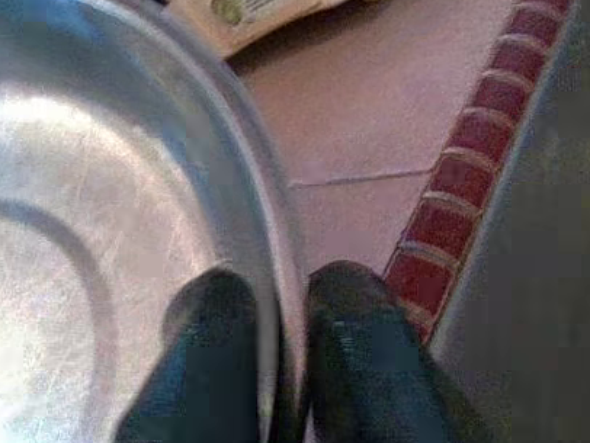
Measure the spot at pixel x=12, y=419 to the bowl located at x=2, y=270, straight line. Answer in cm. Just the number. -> 4
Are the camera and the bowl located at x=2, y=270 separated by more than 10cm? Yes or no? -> yes
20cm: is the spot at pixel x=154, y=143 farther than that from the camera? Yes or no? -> no
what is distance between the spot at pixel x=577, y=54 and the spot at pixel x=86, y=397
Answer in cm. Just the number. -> 21
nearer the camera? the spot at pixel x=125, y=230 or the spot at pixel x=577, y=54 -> spot at pixel x=125, y=230
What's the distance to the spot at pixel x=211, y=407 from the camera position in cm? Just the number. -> 6
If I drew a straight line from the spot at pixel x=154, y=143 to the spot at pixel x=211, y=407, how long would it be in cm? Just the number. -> 8
